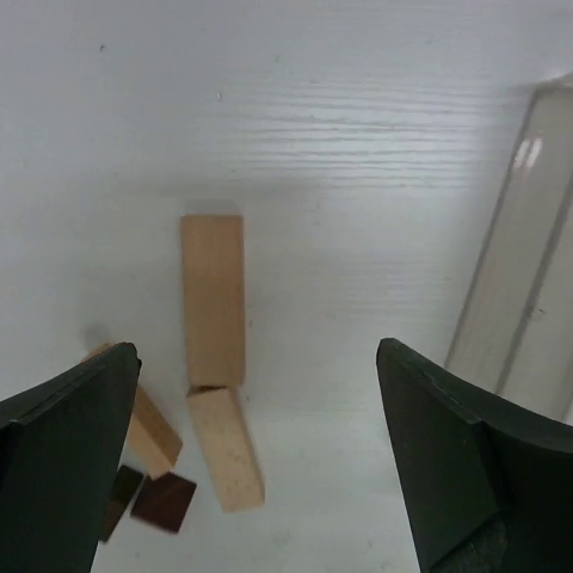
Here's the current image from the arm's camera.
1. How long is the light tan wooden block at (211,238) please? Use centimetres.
Approx. 9.3 cm.
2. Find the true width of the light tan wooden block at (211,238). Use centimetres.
Approx. 3.2 cm.
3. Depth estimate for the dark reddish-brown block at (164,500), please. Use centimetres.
Approx. 27.6 cm.
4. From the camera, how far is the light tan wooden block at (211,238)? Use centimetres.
Approx. 24.6 cm.
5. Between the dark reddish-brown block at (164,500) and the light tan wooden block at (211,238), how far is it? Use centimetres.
Approx. 15.7 cm.
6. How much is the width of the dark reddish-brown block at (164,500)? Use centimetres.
Approx. 2.9 cm.
